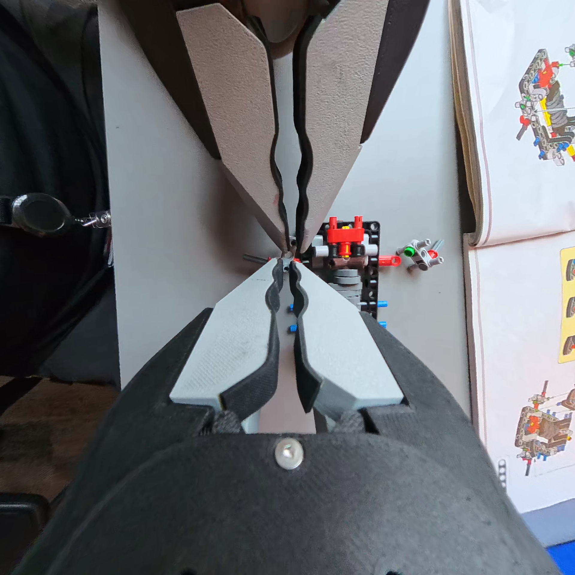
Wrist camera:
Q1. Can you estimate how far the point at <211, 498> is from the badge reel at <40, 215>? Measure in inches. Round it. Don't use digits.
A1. nine inches

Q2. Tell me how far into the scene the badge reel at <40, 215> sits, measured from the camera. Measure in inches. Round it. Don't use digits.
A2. seven inches

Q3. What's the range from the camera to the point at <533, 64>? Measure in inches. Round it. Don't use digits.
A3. seven inches

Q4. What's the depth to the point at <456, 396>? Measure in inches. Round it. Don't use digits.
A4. eight inches

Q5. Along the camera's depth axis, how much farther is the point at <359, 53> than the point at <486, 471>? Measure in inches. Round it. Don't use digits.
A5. one inch

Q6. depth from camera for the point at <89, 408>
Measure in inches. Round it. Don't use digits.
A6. thirty-three inches

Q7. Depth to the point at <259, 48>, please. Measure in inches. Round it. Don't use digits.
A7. three inches

